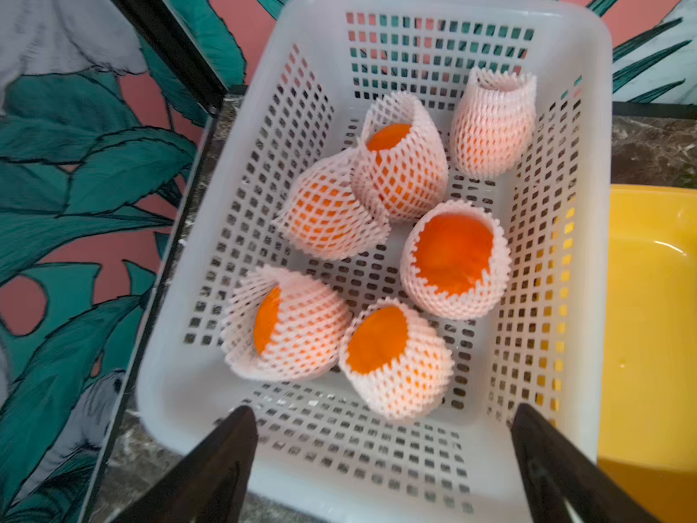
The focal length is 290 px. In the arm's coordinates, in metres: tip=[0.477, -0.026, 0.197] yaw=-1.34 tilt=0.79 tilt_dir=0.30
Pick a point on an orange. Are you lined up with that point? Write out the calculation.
Orange: at (453, 253)
Going straight down, the gripper lands at: (392, 389)
Offset right in the picture: about 0.043 m
Offset up in the picture: about 0.079 m
Picture right, in the arm's axes = (cos(yaw), sin(yaw)) = (cos(-1.34), sin(-1.34)) = (0.229, -0.973)
Picture up, in the arm's axes = (-sin(yaw), cos(yaw)) = (0.973, 0.229)
Move = offset right * picture right + offset up * picture up = 0.043 * (0.229, -0.973) + 0.079 * (0.973, 0.229) = (0.087, -0.024) m
Target = tip + move = (0.477, -0.026) + (0.087, -0.024) = (0.564, -0.050) m
Length of the move = sqrt(0.087^2 + (-0.024)^2) = 0.090 m
Lined up (within 0.02 m)? 0.090 >= 0.02, so no
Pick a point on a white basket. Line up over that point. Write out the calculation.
White basket: at (351, 467)
Going straight down, the gripper lands at: (392, 389)
Offset right in the picture: about -0.025 m
Offset up in the picture: about -0.040 m
Picture right, in the arm's axes = (cos(yaw), sin(yaw)) = (cos(-1.34), sin(-1.34)) = (0.229, -0.973)
Picture up, in the arm's axes = (-sin(yaw), cos(yaw)) = (0.973, 0.229)
Move = offset right * picture right + offset up * picture up = -0.025 * (0.229, -0.973) + (-0.040) * (0.973, 0.229) = (-0.045, 0.015) m
Target = tip + move = (0.477, -0.026) + (-0.045, 0.015) = (0.432, -0.011) m
Length of the move = sqrt((-0.045)^2 + 0.015^2) = 0.047 m
Lined up to begin with (within 0.02 m)? 0.047 >= 0.02, so no
